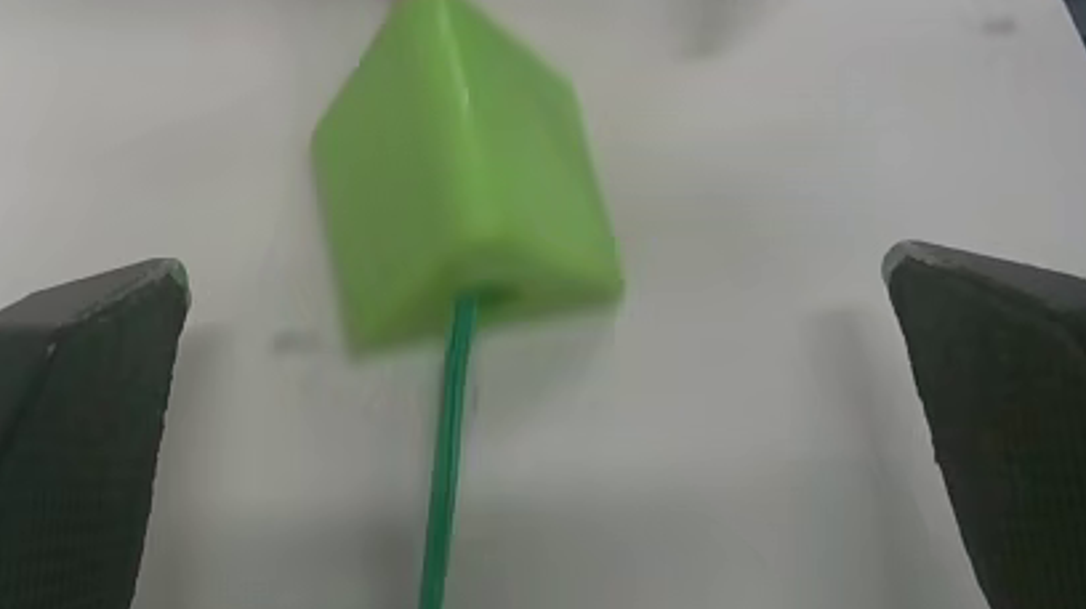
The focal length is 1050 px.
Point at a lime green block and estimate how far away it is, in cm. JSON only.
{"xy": [453, 166], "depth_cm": 10.2}
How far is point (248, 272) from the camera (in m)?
0.119
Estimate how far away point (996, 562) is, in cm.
8.1
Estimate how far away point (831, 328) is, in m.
0.115
